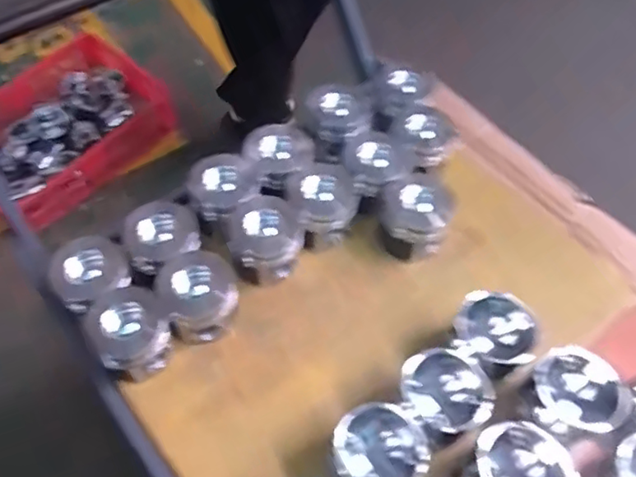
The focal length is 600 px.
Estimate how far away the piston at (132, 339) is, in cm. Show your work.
Opposite edges: (107, 293), (149, 377)
Real size ~ 12.1 cm
Size in pixels = sqrt((149 - 107)**2 + (377 - 293)**2) = 94 px
Distance from the camera = focal length * real size / size in pixels = 600 * 12.1 / 94 = 77.2 cm
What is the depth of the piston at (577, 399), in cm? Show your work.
Opposite edges: (534, 365), (623, 424)
Real size ~ 12.6 cm
Size in pixels = sqrt((623 - 534)**2 + (424 - 365)**2) = 107 px
Distance from the camera = focal length * real size / size in pixels = 600 * 12.6 / 107 = 70.7 cm
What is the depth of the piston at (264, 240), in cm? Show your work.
Opposite edges: (243, 202), (284, 279)
Real size ~ 12.3 cm
Size in pixels = sqrt((284 - 243)**2 + (279 - 202)**2) = 87 px
Distance from the camera = focal length * real size / size in pixels = 600 * 12.3 / 87 = 84.8 cm
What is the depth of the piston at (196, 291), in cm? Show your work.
Opposite edges: (197, 250), (197, 343)
Real size ~ 12.4 cm
Size in pixels = 343 - 250 = 93 px
Distance from the camera = focal length * real size / size in pixels = 600 * 12.4 / 93 = 80.0 cm
